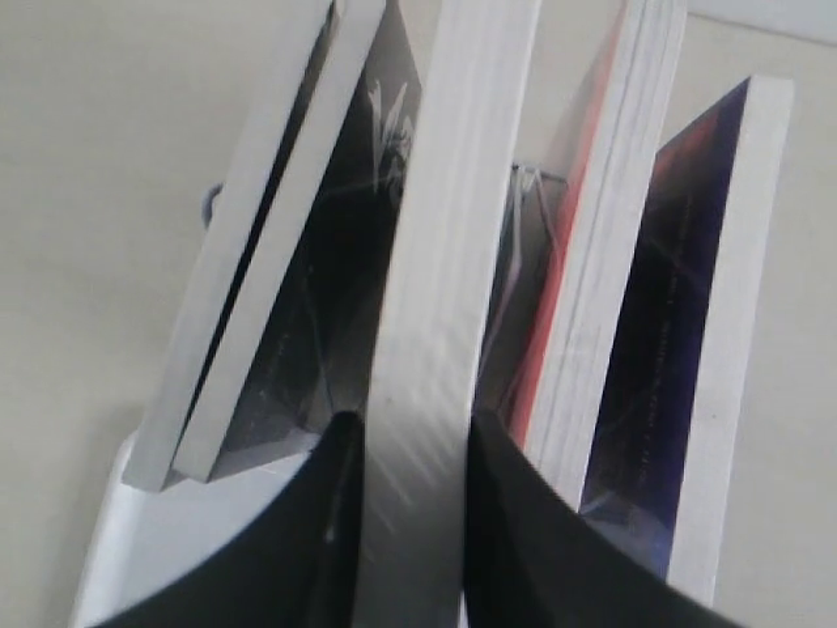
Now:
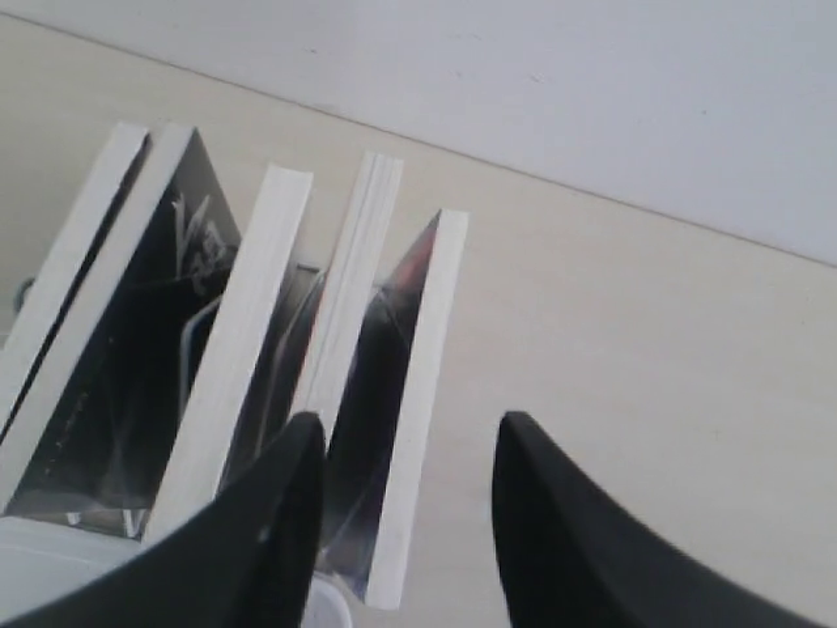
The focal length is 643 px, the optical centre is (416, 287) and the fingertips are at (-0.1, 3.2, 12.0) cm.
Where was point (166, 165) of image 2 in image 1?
[361, 41]
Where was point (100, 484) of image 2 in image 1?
[309, 411]
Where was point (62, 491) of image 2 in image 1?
[268, 441]
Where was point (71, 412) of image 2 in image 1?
[272, 357]
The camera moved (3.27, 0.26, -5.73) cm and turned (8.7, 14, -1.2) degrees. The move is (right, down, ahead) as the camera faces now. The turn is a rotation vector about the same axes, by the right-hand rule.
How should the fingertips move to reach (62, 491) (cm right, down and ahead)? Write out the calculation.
In image 1: (268, 441)
Lens distortion: small
Without the rotation = (268, 441) rotated by (-8.7, -14, 1.2) degrees = (70, 565)
Disparity in y = 565 − 491 = 74 px
Pixels from centre = 565 − 287 = 278 px
Depth = (focal length × move down − pixels from centre × move ahead) ÷ disparity = (643 × 0.26 − 278 × (-5.73)) ÷ 74 = (167.18 − (-1592.94)) ÷ 74 = 1760.12 ÷ 74 = 23.8 cm
Right of the camera = (x − centre x) × depth ÷ focal length = (62 − 416) × 23.8 ÷ 643 = -13.1 cm
Down from the camera = (y − centre y) × depth ÷ focal length = (491 − 287) × 23.8 ÷ 643 = 7.6 cm
From the fingertips = (right, down, depth) − fingertips = (-13.1, 7.6, 23.8) − (-0.1, 3.2, 12.0) = (-13.0, 4.4, 11.8) cm
Between the fingers? no
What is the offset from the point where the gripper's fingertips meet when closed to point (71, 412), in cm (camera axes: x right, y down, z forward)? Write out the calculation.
In image 1: (272, 357)
Lens distortion: small
Without the rotation = (272, 357) rotated by (-8.7, -14, 1.2) degrees = (83, 465)
Disparity in y = 465 − 412 = 53 px
Pixels from centre = 465 − 287 = 178 px
Depth = (focal length × move down − pixels from centre × move ahead) ÷ disparity = (643 × 0.26 − 178 × (-5.73)) ÷ 53 = (167.18 − (-1019.94)) ÷ 53 = 1187.12 ÷ 53 = 22.4 cm
Right of the camera ≈ -11.8 cm
Down from the camera ≈ 4.3 cm
From the fingertips = (right, down, depth) − fingertips = (-11.8, 4.3, 22.4) − (-0.1, 3.2, 12.0) = (-11.7, 1.1, 10.4) cm
Between the fingers? no
